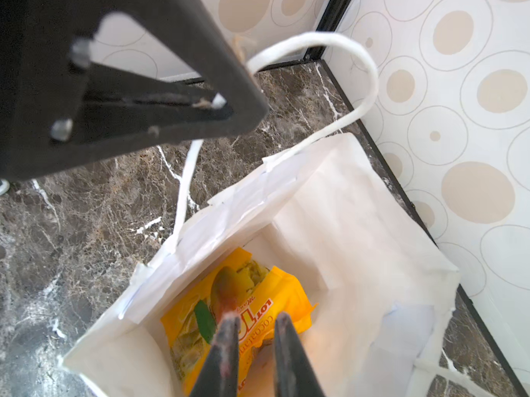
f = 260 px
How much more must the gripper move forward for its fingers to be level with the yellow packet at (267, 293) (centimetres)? 12.1
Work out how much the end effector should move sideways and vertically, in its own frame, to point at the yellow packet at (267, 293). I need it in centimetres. right by 1.4 / down by 12.1
